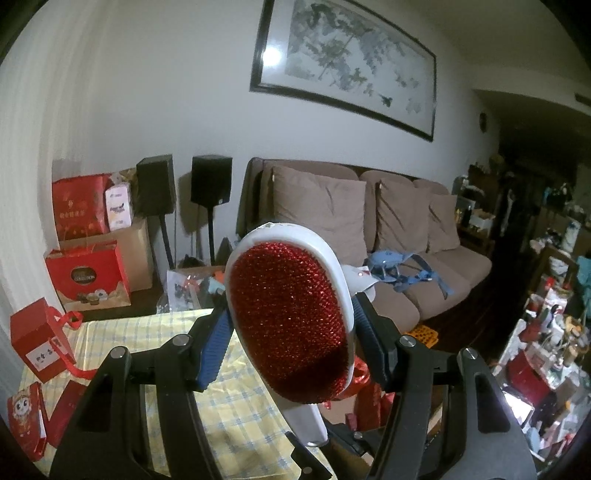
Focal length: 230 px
[request] Is the point at (444, 108) more distant from the camera than 0.8 metres?
[reply] Yes
[request] distance camera the point at (392, 169)
(Unit: meters)
[reply] ~1.63 metres
[request] How far is the point at (368, 65) from me, looking through this camera, in meters?
[reply] ~1.21 metres
[request] distance camera the point at (176, 63)
(Unit: meters)
[reply] ~0.78 metres
[request] how far away is the point at (438, 147) from the camera in this shot
(Unit: meters)
[reply] ~1.82 metres
[request] Say the depth of the point at (306, 174). (Unit: meters)
[reply] ~1.11 metres
[request] camera to the point at (409, 177) distance pls
(Unit: meters)
[reply] ~1.67 metres
